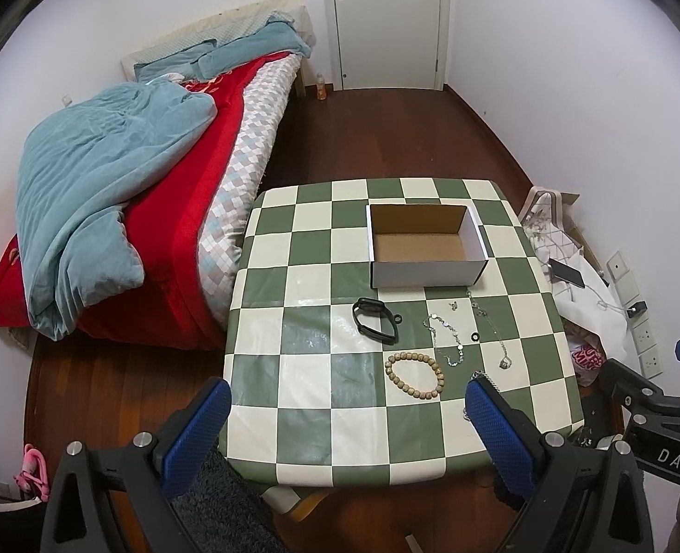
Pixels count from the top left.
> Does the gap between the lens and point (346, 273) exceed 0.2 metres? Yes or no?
Yes
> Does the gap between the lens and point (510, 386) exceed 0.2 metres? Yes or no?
Yes
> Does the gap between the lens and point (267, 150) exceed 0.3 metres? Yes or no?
Yes
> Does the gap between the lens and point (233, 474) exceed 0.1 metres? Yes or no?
Yes
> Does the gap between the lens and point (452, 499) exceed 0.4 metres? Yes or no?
Yes
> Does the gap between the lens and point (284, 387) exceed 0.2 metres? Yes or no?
Yes
